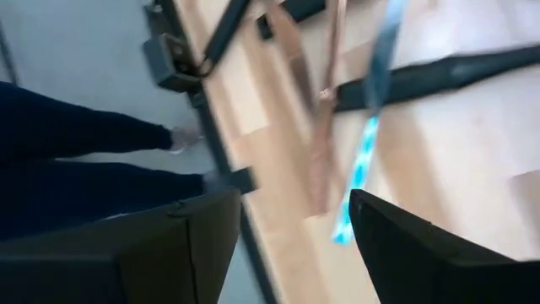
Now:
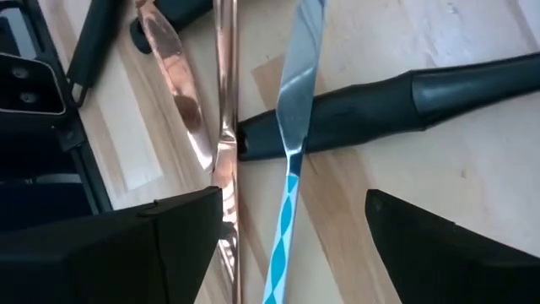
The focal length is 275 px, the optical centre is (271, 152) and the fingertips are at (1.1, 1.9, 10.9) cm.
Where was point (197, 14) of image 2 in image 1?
[311, 13]
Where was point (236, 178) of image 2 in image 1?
[329, 123]
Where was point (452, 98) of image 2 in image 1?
[472, 73]
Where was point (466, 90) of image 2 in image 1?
[480, 68]
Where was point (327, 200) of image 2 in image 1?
[389, 139]
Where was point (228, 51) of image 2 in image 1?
[333, 40]
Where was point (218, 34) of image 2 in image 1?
[328, 27]
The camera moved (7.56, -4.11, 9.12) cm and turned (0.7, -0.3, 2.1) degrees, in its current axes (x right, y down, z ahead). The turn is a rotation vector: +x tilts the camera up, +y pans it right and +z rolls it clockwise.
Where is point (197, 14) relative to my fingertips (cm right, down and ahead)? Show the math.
Match in image 1: (311, 13)
Lens distortion: small
Corrected for the turn = (311, 13) rotated by (-0.7, 0.3, -2.1) degrees = (307, 16)
Shift in x = 307 − 197 = 110 px
Pixels from centre = 307 − 271 = 36 px
Depth = (focal length × move right − pixels from centre × move ahead) ÷ shift = (275 × 7.56 − 36 × 9.12) ÷ 110 = (2079 − 328.32) ÷ 110 = 1750.68 ÷ 110 = 15.9 cm
Right of the camera = (x − centre x) × depth ÷ focal length = (197 − 271) × 15.9 ÷ 275 = -4.3 cm
Down from the camera = (y − centre y) × depth ÷ focal length = (14 − 152) × 15.9 ÷ 275 = -8.0 cm
From the fingertips = (right, down, depth) − fingertips = (-4.3, -8.0, 15.9) − (1.1, 1.9, 10.9) = (-5.4, -9.9, 5.0) cm
Between the fingers? no
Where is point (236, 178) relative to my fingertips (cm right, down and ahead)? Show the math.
Match in image 1: (329, 123)
Lens distortion: small
Corrected for the turn = (329, 123) rotated by (-0.7, 0.3, -2.1) degrees = (329, 124)
Shift in x = 329 − 236 = 93 px
Pixels from centre = 329 − 271 = 58 px
Depth = (focal length × move right − pixels from centre × move ahead) ÷ shift = (275 × 7.56 − 58 × 9.12) ÷ 93 = (2079 − 528.96) ÷ 93 = 1550.04 ÷ 93 = 16.7 cm
Right of the camera = (x − centre x) × depth ÷ focal length = (236 − 271) × 16.7 ÷ 275 = -2.1 cm
Down from the camera = (y − centre y) × depth ÷ focal length = (178 − 152) × 16.7 ÷ 275 = 1.6 cm
From the fingertips = (right, down, depth) − fingertips = (-2.1, 1.6, 16.7) − (1.1, 1.9, 10.9) = (-3.2, -0.3, 5.8) cm
Between the fingers? no
